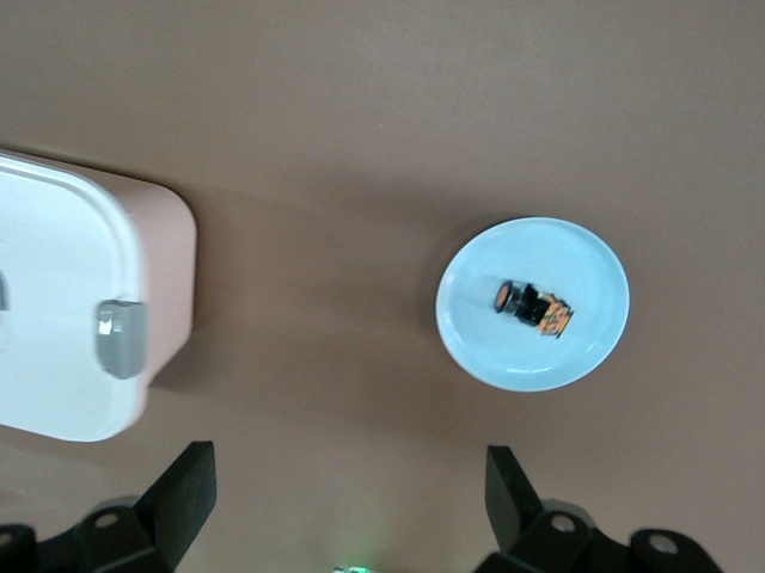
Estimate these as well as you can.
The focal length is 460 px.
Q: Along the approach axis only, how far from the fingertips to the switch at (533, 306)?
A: ~28.1 centimeters
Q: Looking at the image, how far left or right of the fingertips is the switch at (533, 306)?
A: 15.5 centimeters right
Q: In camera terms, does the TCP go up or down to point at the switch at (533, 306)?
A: up
